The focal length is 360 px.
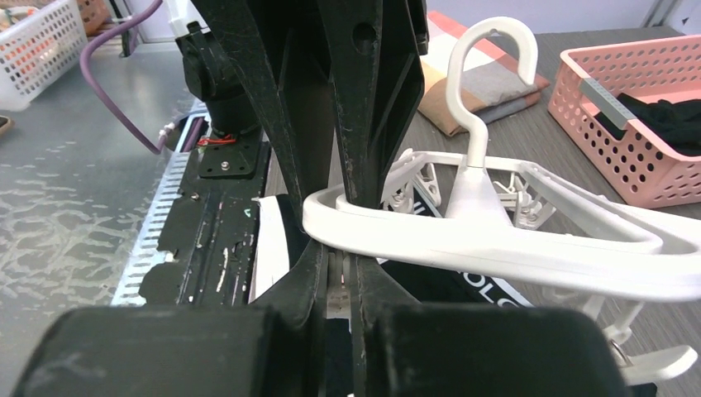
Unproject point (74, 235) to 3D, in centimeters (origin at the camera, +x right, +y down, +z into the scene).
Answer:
(-29.6, 3.5, 38.6)

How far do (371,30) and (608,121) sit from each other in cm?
39.8

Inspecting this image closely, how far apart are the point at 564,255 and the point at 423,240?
0.038m

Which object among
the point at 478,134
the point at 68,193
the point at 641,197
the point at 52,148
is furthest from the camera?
the point at 52,148

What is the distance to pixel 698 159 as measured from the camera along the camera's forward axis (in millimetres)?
314

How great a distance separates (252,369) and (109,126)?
60.3 centimetres

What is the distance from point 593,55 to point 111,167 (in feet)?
2.079

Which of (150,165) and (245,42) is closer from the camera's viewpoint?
(245,42)

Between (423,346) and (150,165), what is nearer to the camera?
(423,346)

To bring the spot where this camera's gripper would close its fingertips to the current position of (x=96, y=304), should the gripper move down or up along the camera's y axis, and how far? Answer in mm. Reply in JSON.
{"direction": "down", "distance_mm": 77}

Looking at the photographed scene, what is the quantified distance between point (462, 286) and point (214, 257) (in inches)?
9.60

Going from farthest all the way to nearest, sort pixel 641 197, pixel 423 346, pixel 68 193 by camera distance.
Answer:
pixel 68 193, pixel 641 197, pixel 423 346

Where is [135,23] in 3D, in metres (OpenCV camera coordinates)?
(-0.221, -0.188, 0.371)

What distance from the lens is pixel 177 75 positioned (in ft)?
1.984

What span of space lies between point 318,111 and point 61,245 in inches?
14.76

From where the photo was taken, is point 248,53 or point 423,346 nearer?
point 423,346

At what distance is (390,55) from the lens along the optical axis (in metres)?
0.139

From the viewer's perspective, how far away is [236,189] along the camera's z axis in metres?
0.424

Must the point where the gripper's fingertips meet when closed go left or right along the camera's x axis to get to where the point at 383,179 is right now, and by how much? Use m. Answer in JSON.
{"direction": "right", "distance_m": 0.019}

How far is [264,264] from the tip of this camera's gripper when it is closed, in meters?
0.226

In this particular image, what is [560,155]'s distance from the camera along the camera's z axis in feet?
1.445

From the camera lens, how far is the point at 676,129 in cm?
39.5

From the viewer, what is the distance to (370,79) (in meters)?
0.118

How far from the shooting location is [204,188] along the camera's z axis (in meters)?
0.425

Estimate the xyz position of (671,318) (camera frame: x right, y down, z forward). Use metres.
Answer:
(0.279, 0.099, 0.303)

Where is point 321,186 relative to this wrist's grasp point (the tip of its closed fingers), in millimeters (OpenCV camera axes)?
(-8, -25, 13)

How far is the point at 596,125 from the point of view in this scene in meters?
0.407
